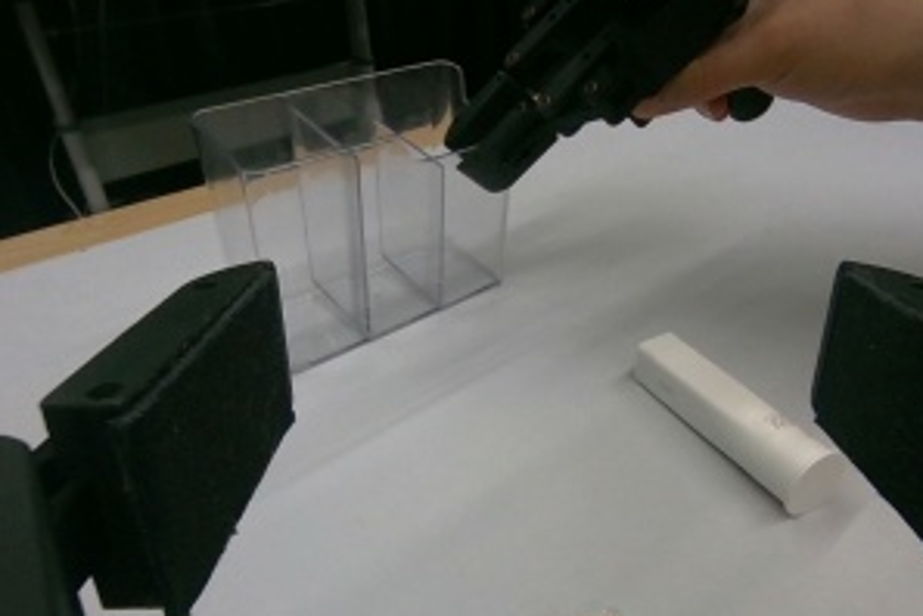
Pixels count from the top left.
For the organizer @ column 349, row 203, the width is 10.8 cm.
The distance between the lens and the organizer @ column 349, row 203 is 28.6 cm.
